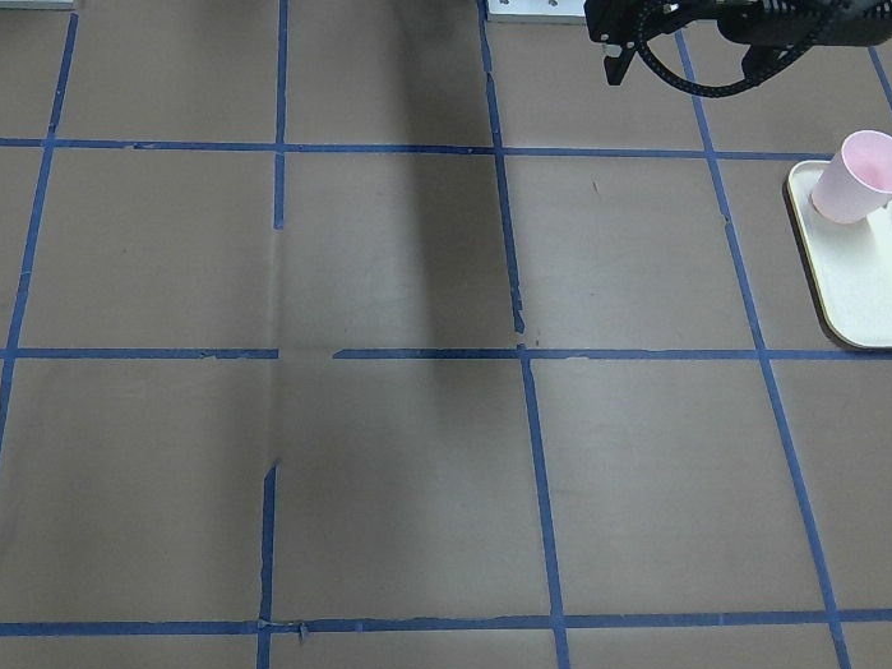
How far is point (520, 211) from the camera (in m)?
0.943
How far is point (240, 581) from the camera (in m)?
0.748
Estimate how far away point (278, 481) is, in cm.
79.5
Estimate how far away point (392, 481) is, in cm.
80.0
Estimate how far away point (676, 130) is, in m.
1.006
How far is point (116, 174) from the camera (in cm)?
94.4
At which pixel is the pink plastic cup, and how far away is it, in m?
(869, 167), 0.940 m
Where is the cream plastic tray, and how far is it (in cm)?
(870, 277), 92.1 cm
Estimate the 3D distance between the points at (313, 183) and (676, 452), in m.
0.445
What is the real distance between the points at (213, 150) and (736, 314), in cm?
56.8
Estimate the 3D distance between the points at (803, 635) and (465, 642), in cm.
28.7
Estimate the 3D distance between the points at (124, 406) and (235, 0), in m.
0.510
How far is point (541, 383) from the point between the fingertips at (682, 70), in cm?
37.2
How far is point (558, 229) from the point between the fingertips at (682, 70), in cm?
37.4
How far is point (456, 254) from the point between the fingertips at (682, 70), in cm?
37.4
